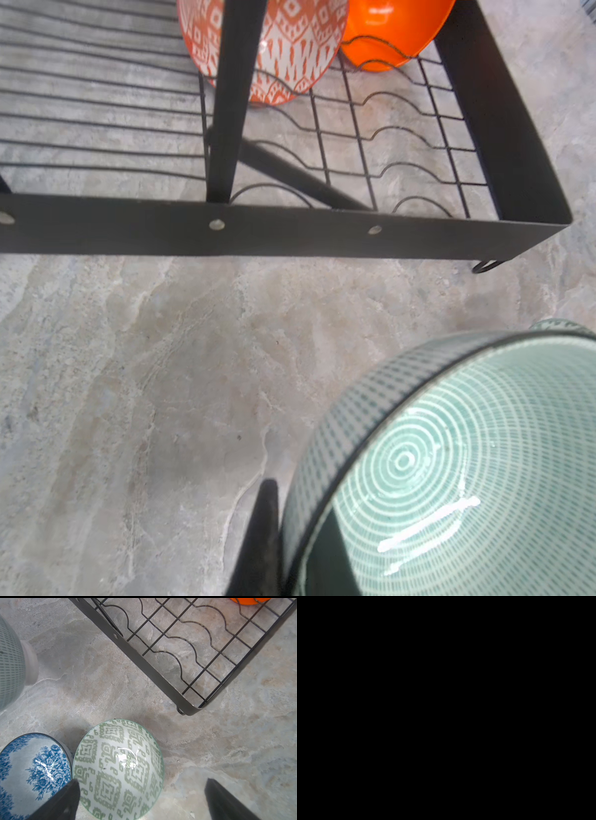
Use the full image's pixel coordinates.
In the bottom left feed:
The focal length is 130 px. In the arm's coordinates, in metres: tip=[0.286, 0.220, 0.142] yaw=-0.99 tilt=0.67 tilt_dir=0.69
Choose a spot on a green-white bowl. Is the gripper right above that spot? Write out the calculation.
Green-white bowl: pixel (114, 766)
Where the gripper would land: (147, 761)
Gap right in the picture: about -0.052 m
Gap up in the picture: about -0.009 m
Picture right, in the arm's axes = (cos(yaw), sin(yaw)) = (cos(-0.99), sin(-0.99)) = (0.549, -0.836)
Picture up, in the arm's axes = (-sin(yaw), cos(yaw)) = (0.836, 0.549)
Move = gap right * picture right + gap up * picture up = -0.052 * (0.549, -0.836) + (-0.009) * (0.836, 0.549) = (-0.036, 0.039) m
Goal = tip + move = (0.286, 0.220) + (-0.036, 0.039) = (0.250, 0.259) m
Distance to move = sqrt((-0.036)^2 + 0.039^2) = 0.053 m
Lined up (within 0.02 m)? 0.053 >= 0.02, so no
